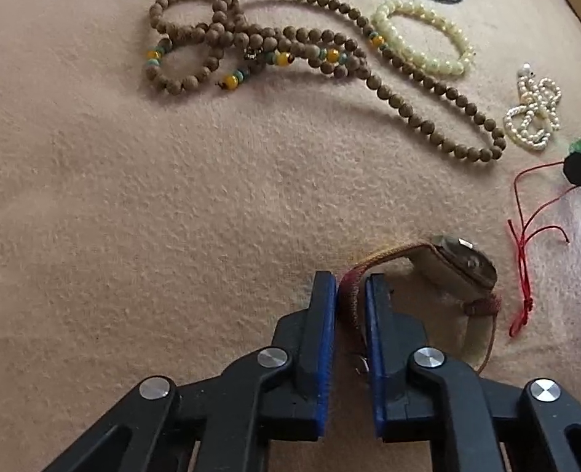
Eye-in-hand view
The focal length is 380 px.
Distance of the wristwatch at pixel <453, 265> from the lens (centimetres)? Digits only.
12.1
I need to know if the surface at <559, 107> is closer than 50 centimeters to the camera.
Yes
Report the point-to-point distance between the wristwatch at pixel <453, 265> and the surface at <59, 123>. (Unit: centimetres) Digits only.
16.2
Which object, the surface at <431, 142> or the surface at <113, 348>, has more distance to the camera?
surface at <431, 142>
